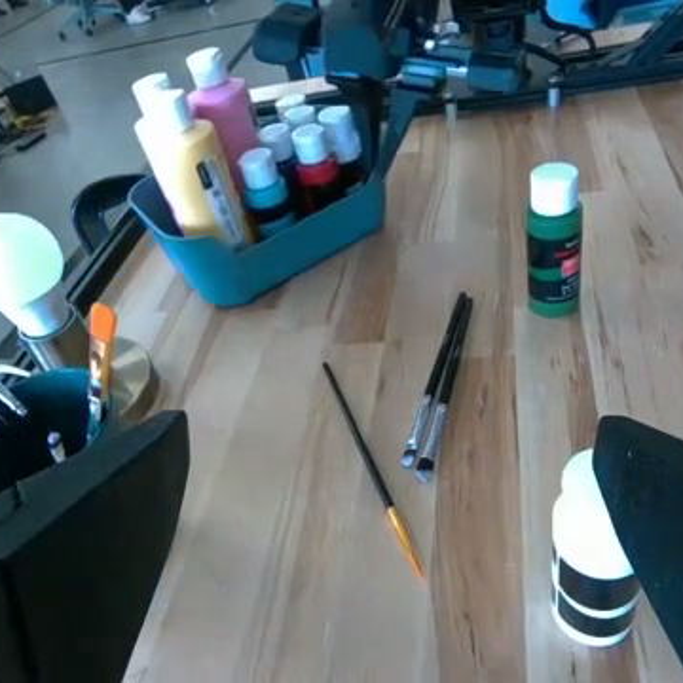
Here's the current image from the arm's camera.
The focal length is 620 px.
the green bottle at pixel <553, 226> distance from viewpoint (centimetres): 37
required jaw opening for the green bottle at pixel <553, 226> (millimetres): 30
